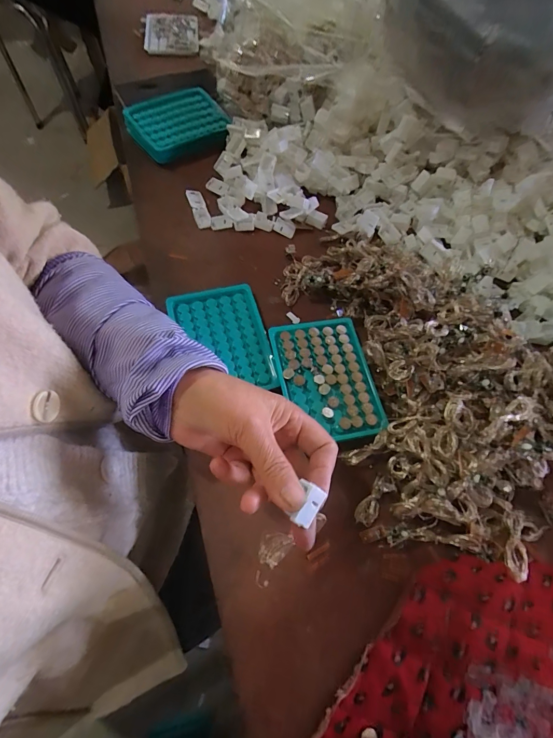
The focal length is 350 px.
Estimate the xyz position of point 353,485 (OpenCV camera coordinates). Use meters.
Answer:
(0.072, 0.110, 0.325)

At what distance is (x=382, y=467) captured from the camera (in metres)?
0.341

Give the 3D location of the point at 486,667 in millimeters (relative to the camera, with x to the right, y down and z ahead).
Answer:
(161, 228, 264)

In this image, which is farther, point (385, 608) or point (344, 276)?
point (344, 276)

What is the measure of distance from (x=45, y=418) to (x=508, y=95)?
581mm

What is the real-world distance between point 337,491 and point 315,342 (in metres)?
0.152

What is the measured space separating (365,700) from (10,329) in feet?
1.166

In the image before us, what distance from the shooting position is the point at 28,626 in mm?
198

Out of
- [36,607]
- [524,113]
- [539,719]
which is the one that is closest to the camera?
[36,607]

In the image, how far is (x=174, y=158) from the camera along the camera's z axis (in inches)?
20.47

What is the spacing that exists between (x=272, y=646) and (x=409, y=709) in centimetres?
10.6

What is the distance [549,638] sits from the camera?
0.279 m

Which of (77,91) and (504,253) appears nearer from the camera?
(504,253)

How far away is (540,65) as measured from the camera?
36.5cm

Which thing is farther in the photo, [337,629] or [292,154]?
[292,154]

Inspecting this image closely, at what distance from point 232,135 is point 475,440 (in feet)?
1.656

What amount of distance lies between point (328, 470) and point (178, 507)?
0.244 meters

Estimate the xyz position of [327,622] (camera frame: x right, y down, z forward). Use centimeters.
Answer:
(4.0, 20.2, 27.5)

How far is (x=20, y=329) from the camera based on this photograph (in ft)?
0.740

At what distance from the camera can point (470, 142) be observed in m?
0.467

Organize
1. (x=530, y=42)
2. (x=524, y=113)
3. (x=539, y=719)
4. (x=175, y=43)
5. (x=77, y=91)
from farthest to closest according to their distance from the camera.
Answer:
1. (x=77, y=91)
2. (x=175, y=43)
3. (x=524, y=113)
4. (x=530, y=42)
5. (x=539, y=719)

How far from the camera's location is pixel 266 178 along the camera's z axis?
0.473 meters

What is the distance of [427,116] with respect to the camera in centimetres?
46.3
